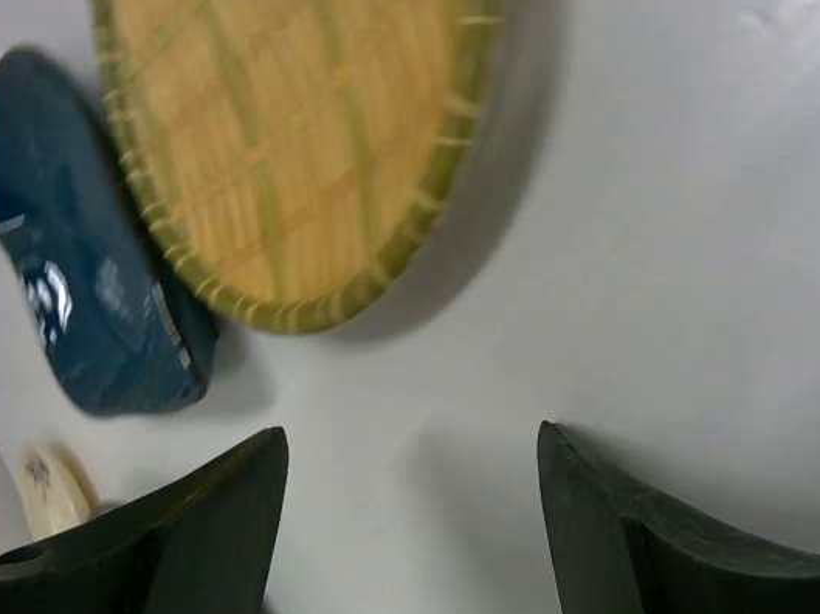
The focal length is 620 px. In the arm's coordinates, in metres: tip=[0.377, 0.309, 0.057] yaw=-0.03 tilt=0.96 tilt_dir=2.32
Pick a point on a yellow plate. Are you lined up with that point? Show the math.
Yellow plate: pixel (292, 127)
Going straight down, the gripper lands at: (481, 417)
Error right in the image ≈ -0.068 m
Error up in the image ≈ 0.079 m
Image right, in the arm's axes = (cos(yaw), sin(yaw)) = (cos(-0.03), sin(-0.03)) = (1.000, -0.030)
Image up, in the arm's axes = (-sin(yaw), cos(yaw)) = (0.030, 1.000)
Move = error right × image right + error up × image up = -0.068 × (1.000, -0.030) + 0.079 × (0.030, 1.000) = (-0.066, 0.081) m
New position = tip + move = (0.377, 0.309) + (-0.066, 0.081) = (0.311, 0.390) m
Distance to move = √((-0.066)² + 0.081²) = 0.104 m
Lined up (within 0.02 m)? 0.104 ≥ 0.02, so no
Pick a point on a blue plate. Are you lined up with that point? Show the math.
Blue plate: pixel (75, 251)
Going straight down, the gripper lands at: (481, 417)
Error right in the image ≈ -0.187 m
Error up in the image ≈ 0.039 m
Image right, in the arm's axes = (cos(yaw), sin(yaw)) = (cos(-0.03), sin(-0.03)) = (1.000, -0.030)
Image up, in the arm's axes = (-sin(yaw), cos(yaw)) = (0.030, 1.000)
Move = error right × image right + error up × image up = -0.187 × (1.000, -0.030) + 0.039 × (0.030, 1.000) = (-0.186, 0.045) m
New position = tip + move = (0.377, 0.309) + (-0.186, 0.045) = (0.191, 0.354) m
Distance to move = √((-0.186)² + 0.045²) = 0.191 m
Lined up (within 0.02 m)? 0.191 ≥ 0.02, so no
